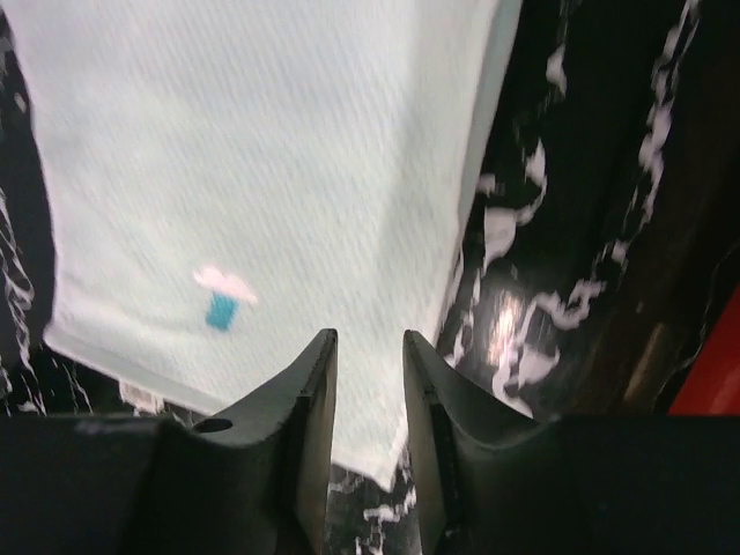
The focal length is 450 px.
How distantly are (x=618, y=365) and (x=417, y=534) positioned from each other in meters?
0.15

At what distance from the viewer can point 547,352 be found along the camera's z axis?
0.19 metres

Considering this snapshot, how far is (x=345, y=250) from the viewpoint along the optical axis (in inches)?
8.13

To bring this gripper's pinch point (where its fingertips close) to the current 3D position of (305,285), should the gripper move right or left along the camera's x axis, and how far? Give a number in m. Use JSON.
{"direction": "left", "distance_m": 0.031}

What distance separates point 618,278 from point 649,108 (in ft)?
0.20

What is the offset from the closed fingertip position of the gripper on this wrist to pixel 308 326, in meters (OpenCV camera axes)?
(-0.031, 0.002, 0.075)

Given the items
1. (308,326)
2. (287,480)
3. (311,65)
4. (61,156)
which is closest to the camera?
(287,480)

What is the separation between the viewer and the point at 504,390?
0.679 feet

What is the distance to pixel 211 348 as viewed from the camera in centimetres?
25.2

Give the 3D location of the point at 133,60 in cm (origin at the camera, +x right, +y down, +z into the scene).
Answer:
(-11.3, -10.4, 21.1)

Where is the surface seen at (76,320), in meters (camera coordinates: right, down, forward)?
(-0.189, 0.024, 0.284)

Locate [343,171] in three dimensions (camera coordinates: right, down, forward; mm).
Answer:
(-13, -48, 196)

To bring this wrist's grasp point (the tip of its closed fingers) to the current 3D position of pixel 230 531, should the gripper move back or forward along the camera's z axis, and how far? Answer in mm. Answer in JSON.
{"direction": "back", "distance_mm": 99}

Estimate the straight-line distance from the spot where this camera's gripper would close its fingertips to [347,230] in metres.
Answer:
0.07

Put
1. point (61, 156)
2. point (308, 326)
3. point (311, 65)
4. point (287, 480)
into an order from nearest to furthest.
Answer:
point (287, 480)
point (311, 65)
point (308, 326)
point (61, 156)

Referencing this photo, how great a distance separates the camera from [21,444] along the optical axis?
33 millimetres

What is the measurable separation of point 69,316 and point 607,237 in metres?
0.31

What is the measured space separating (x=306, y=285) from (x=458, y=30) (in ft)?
0.41

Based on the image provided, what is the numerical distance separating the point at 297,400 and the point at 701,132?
15.8cm

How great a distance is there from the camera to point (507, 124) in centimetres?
17.0

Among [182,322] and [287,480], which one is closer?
[287,480]

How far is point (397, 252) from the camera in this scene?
0.20m

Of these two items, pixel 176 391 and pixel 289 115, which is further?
pixel 176 391

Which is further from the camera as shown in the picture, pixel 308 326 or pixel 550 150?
pixel 308 326

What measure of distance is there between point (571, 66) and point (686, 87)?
3.7 cm

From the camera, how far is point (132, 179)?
23.2 centimetres

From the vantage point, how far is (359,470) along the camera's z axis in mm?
247
